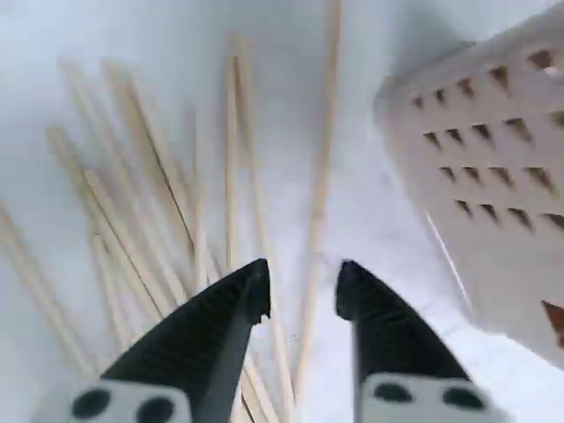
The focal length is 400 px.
Please compute the straight-line distance between the loose chopsticks located at <159, 195> and the point at <400, 72>. I need it in centimeters.
roughly 11.8 cm
Which one is more in the foreground, the loose chopsticks located at <159, 195> or the point at <397, 409>?
It looks like the point at <397, 409> is nearer.
Compute the depth of the point at <228, 186> in camera coordinates. I need it in centimeters.
I'd say 17.8 cm.
Of the point at <303, 38> and the point at <159, 379>, which sits deeper in the scene?
The point at <303, 38> is further.
i need the depth for the point at <400, 72>
I need it in centimeters.
Close to 17.4 cm.
how far away is the point at <90, 276> from the camera in this shot
I need it in centimeters.
It's roughly 17.6 cm from the lens.
What's the 3D distance the point at <303, 38> to the point at <159, 379>, in centimeters?
They're about 13.6 cm apart.
Checking: how far is the point at <90, 367> from my camera right now, in centimeters?
Looks like 18.5 cm.
